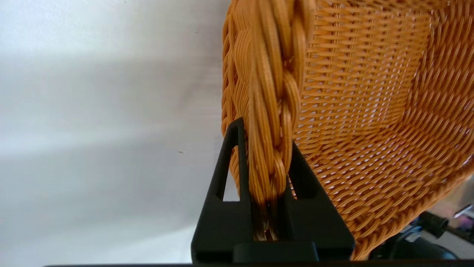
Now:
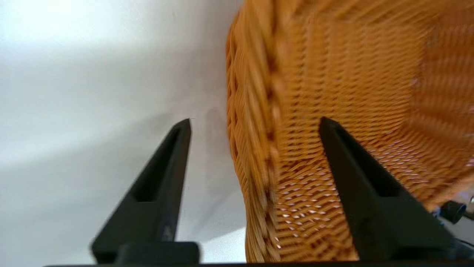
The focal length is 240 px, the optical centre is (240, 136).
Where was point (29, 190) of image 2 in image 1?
[59, 166]
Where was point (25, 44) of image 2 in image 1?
[70, 40]
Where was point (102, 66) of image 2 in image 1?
[130, 62]
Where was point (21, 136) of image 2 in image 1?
[58, 118]
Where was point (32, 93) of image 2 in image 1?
[70, 82]
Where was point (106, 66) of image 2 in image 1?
[133, 62]
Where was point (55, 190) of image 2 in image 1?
[81, 168]
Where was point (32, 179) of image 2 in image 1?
[63, 157]
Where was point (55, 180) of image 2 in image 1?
[82, 159]
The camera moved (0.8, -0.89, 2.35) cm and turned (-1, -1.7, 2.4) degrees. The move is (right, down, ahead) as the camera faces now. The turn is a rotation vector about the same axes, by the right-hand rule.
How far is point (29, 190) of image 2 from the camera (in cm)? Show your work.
In image 1: (59, 166)
Lens distortion: small
Corrected for the turn = (59, 166) rotated by (1, 1.7, -2.4) degrees = (72, 168)
Parallax in x = 72 - 29 = 43 px
Pixels from centre = 72 - 240 = -168 px
Depth = (focal length * move right - pixels from centre * move ahead) / parallax = (240 * 0.8 - (-168) * 2.35) / 43 = (192 - (-394.8)) / 43 = 586.8 / 43 = 13.6 cm
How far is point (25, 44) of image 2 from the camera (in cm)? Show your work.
In image 1: (70, 40)
Lens distortion: small
Corrected for the turn = (70, 40) rotated by (1, 1.7, -2.4) degrees = (76, 44)
Parallax in x = 76 - 25 = 51 px
Pixels from centre = 76 - 240 = -164 px
Depth = (focal length * move right - pixels from centre * move ahead) / parallax = (240 * 0.8 - (-164) * 2.35) / 51 = (192 - (-385.4)) / 51 = 577.4 / 51 = 11.3 cm
